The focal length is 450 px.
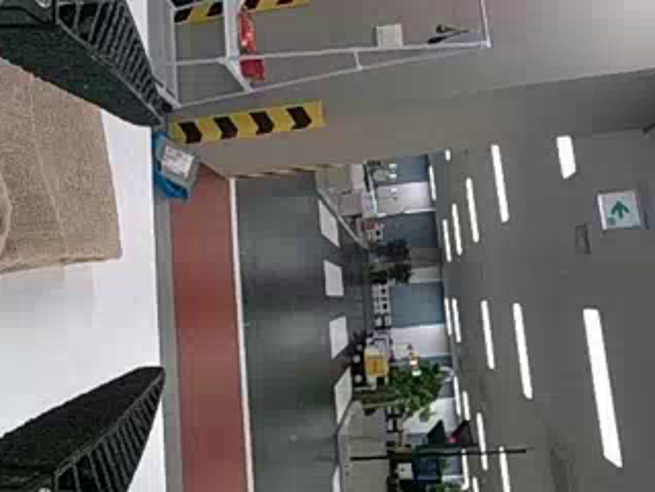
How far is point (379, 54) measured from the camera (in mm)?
2137

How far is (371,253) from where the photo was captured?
46.538 ft

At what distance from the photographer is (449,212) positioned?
1178.0 cm

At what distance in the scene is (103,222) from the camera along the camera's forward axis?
0.355m

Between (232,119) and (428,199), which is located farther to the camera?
(428,199)

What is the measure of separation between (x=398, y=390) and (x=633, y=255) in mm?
6393

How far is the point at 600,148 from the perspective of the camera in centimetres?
325.9

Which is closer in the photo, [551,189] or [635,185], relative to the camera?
[635,185]

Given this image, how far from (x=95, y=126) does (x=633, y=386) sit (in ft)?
12.572

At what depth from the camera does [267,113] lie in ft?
7.243

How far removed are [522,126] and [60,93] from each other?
259.1 cm

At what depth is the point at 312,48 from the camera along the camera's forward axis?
2.223 metres

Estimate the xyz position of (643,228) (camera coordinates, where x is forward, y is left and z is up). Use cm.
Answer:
(280.3, -206.8, 11.3)

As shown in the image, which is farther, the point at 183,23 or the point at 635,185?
the point at 635,185

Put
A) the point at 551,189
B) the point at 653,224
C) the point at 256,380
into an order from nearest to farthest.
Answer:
the point at 653,224, the point at 256,380, the point at 551,189

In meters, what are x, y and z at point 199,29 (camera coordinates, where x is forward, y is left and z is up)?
(2.311, 0.660, 1.119)

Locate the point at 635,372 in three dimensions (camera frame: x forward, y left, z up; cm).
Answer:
(308.2, -221.2, -90.5)

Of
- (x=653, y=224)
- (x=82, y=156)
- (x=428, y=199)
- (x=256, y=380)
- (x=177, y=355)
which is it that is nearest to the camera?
(x=82, y=156)

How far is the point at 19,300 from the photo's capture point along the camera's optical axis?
0.345 m

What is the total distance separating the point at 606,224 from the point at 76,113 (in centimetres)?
313.3

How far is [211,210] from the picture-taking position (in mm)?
2806

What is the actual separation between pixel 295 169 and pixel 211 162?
54.2cm

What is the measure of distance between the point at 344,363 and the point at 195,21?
679.2cm
